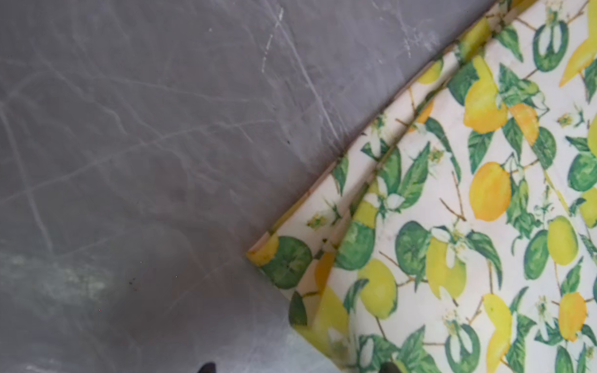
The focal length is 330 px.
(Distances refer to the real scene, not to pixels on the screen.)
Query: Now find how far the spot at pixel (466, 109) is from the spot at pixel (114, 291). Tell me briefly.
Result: roughly 14.9 centimeters
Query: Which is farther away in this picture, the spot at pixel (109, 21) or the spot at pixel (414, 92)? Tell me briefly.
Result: The spot at pixel (414, 92) is deeper.
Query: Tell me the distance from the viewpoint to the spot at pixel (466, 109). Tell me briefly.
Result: About 13.9 centimeters.
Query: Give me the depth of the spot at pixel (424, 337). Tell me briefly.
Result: It's about 12.5 centimeters away.
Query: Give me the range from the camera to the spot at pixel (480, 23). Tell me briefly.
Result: Somewhere near 14.4 centimeters.
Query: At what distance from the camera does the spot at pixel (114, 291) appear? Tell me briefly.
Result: That's 10.5 centimeters.
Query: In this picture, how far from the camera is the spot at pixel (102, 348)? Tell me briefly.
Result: Close to 10.4 centimeters.
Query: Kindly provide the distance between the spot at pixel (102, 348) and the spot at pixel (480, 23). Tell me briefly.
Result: Somewhere around 18.8 centimeters.
